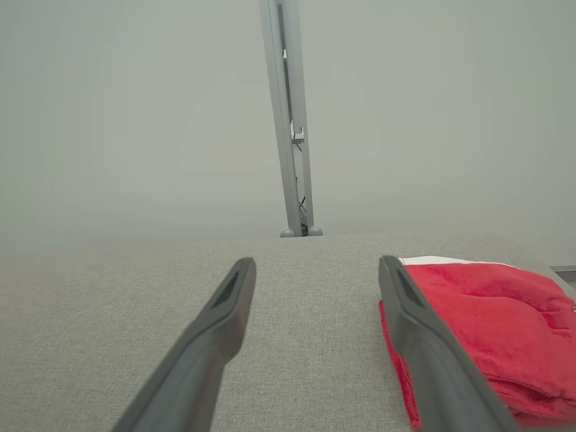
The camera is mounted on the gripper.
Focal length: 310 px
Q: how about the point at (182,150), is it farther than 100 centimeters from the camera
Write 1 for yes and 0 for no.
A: 0
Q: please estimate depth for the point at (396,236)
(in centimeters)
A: 50.3
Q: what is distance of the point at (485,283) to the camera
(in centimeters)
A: 26.3
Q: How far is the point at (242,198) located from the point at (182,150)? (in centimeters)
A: 18.2
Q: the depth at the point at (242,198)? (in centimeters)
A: 82.2
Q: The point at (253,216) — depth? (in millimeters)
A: 844
